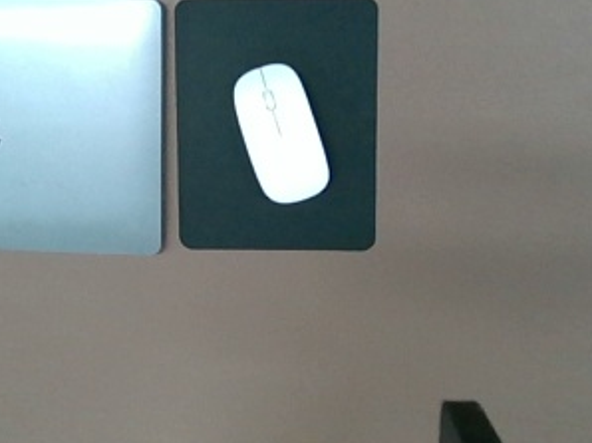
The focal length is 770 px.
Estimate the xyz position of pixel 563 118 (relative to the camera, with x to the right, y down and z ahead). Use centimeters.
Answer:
(21.5, -8.4, 62.6)

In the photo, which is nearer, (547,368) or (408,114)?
(408,114)

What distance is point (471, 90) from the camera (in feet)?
2.039

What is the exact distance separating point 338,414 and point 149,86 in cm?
32.4

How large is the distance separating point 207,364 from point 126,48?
278 millimetres

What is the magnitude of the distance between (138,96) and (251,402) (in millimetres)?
282

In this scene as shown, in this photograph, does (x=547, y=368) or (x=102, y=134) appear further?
(x=547, y=368)

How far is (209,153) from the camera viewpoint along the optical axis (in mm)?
634

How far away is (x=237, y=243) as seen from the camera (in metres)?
0.652

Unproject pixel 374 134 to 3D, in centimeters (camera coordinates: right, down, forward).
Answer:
(6.3, -7.2, 63.0)

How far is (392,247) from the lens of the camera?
2.142 ft

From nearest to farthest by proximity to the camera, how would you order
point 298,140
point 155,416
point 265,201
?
1. point 298,140
2. point 265,201
3. point 155,416

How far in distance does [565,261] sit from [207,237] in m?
0.298

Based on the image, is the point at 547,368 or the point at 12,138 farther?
the point at 547,368

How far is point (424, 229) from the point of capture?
2.129ft

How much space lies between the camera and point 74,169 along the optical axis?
0.629m

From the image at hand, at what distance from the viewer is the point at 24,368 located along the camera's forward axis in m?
0.681

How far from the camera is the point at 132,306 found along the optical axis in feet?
2.186

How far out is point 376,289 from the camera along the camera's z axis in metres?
0.661

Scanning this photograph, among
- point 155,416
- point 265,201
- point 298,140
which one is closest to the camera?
point 298,140

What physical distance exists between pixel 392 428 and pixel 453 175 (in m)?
0.227

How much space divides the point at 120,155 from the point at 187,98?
0.239 ft

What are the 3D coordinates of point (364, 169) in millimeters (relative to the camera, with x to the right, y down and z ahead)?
(56, -43, 637)
